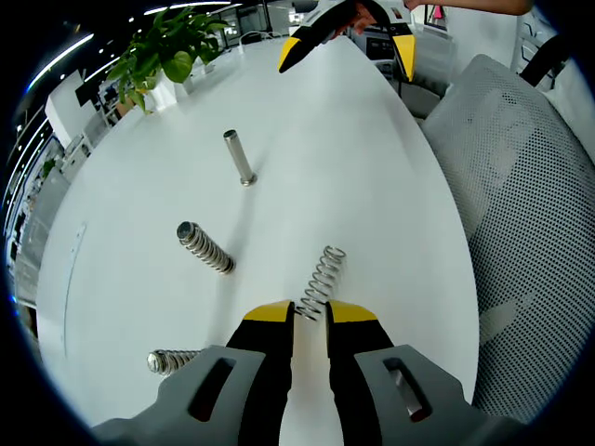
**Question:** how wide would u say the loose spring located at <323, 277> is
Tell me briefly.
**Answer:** Close to 0.018 metres.

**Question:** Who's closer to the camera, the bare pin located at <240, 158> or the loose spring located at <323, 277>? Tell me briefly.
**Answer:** The loose spring is in front.

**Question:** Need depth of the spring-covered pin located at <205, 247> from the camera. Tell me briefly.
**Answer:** Depth: 0.108 metres.

